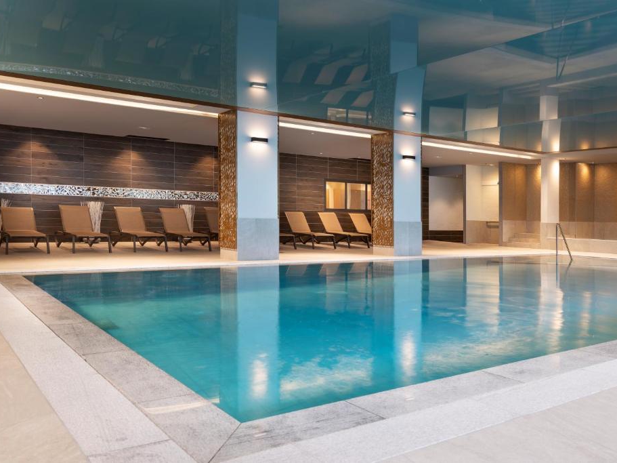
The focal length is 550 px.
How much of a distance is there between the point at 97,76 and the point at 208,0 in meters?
3.84

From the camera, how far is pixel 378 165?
12.3 metres

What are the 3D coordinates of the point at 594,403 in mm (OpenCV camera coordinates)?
(1179, 710, 2258)

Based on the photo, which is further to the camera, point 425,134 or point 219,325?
point 425,134

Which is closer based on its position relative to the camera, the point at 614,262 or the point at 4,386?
the point at 4,386

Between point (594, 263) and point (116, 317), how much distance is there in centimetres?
968

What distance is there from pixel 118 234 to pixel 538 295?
10.2m

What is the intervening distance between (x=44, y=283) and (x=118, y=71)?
3.02 m

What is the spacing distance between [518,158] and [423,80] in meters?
10.6

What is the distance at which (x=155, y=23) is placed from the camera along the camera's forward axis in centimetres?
552

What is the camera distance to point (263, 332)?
167 inches

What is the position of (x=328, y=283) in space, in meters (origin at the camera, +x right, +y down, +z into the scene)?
(0.26, 0.68, 7.16)

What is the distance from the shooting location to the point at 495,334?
416cm

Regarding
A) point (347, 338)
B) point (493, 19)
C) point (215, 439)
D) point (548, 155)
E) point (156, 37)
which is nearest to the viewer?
point (215, 439)

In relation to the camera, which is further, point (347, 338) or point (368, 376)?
point (347, 338)

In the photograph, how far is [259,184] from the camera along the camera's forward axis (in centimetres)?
1011

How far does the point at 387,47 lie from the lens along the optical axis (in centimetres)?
595

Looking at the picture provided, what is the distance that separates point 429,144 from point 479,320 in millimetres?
9997

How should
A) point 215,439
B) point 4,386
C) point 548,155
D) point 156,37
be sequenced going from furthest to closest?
point 548,155 > point 156,37 > point 4,386 > point 215,439

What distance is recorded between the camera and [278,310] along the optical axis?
5.24 metres

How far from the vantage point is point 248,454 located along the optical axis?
1830mm

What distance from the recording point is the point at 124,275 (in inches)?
297

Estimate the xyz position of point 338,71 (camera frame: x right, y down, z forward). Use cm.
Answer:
(39, -206, 710)
